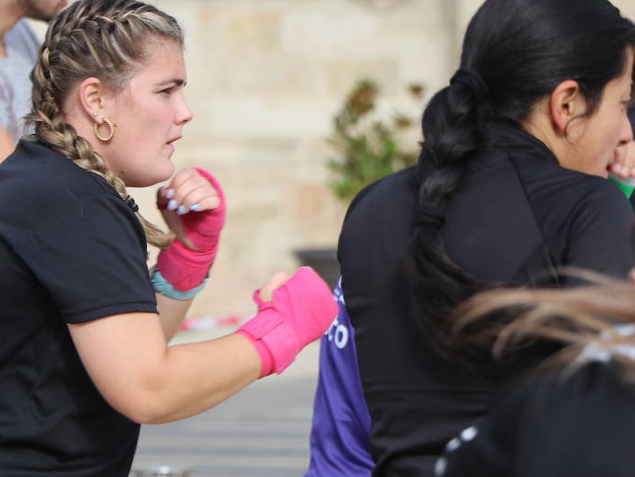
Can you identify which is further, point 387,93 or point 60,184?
point 387,93

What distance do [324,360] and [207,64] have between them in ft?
84.2

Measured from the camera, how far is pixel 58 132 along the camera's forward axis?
587 cm

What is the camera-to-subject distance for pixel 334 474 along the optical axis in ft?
23.9

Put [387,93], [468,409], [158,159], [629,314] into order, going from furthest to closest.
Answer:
[387,93] > [158,159] > [468,409] > [629,314]

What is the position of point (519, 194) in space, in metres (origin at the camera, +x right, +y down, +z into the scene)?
(0.27, -0.06, 4.99)

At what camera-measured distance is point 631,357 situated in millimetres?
3715

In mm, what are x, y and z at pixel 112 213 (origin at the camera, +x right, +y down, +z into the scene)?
(-311, -37, 5566)

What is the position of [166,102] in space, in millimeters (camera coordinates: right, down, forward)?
(-248, -223, 6027)

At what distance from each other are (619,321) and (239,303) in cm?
2886

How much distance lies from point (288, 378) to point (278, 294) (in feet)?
74.6

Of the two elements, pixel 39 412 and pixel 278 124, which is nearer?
pixel 39 412

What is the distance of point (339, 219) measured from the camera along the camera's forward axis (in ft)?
106

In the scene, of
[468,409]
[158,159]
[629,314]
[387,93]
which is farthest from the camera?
[387,93]

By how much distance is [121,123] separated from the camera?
19.5 ft

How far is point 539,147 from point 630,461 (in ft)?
5.09

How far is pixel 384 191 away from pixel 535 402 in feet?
4.82

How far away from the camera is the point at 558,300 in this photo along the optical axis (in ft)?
13.2

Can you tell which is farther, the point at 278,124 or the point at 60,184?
the point at 278,124

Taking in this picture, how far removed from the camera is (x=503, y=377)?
16.3 ft

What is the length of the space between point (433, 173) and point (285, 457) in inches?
612

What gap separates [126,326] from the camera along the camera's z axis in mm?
5396

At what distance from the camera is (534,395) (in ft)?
12.7
